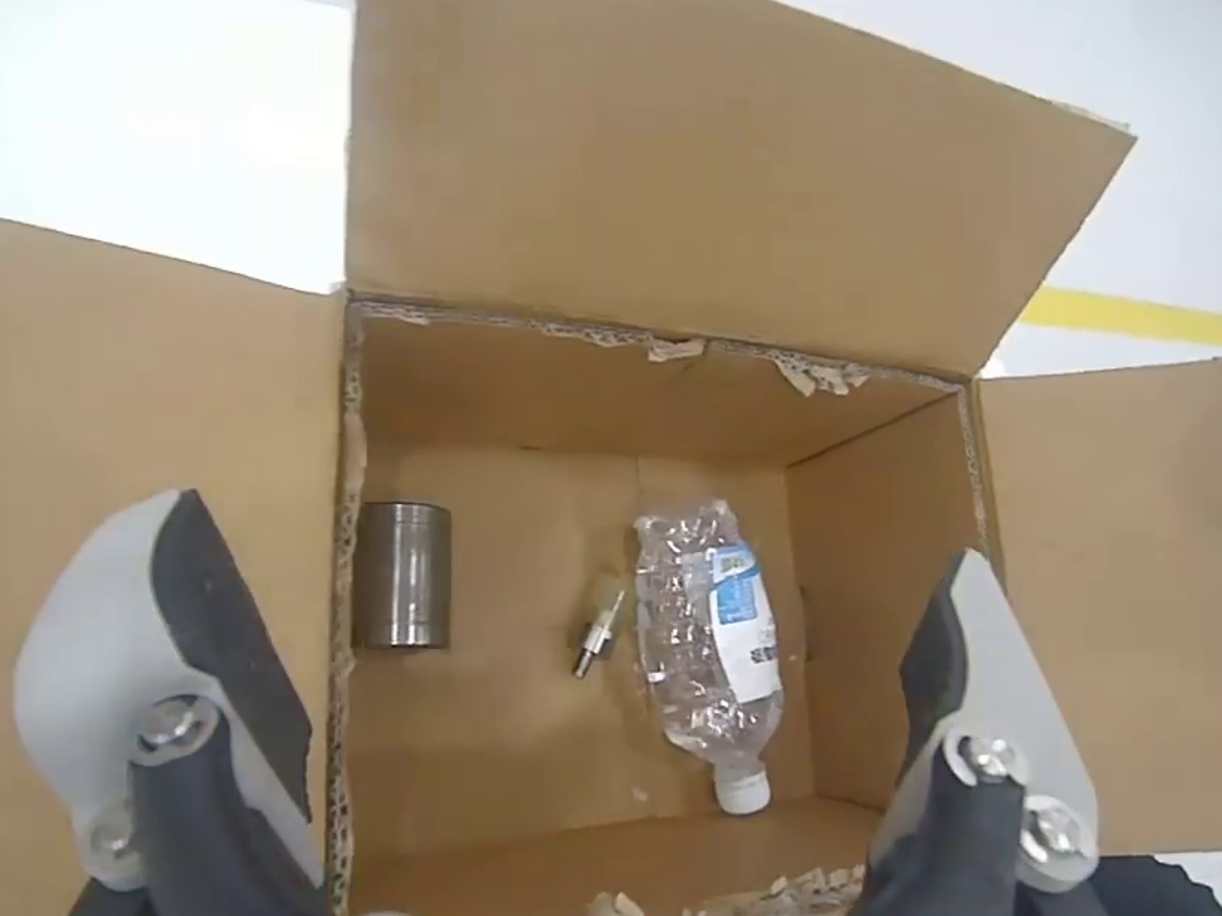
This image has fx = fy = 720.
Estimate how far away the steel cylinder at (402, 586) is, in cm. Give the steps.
Real size ≈ 7.4 cm
Endpoints: (402, 502), (402, 651)
Apparent size = 651 - 502 = 149 px
Distance from the camera = focal length · real size / apparent size = 720 · 7.4 / 149 = 35.8 cm
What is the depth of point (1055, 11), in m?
1.98
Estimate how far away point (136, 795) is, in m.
0.07
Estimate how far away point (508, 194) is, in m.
0.24
